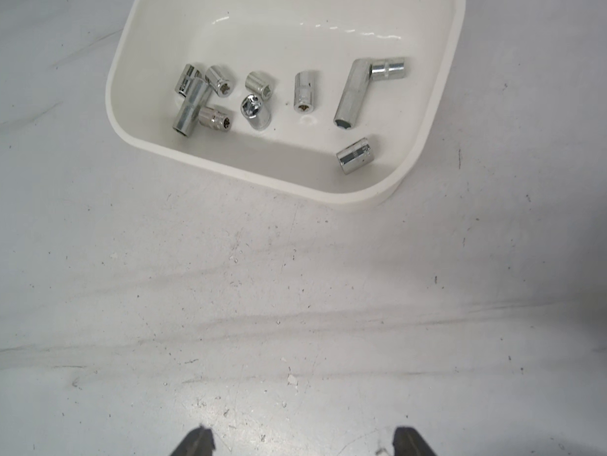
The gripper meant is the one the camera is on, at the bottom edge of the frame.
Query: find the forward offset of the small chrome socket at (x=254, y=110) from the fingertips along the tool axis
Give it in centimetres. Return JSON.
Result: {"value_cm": 23.8}
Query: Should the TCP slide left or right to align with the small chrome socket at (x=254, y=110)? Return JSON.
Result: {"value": "left"}
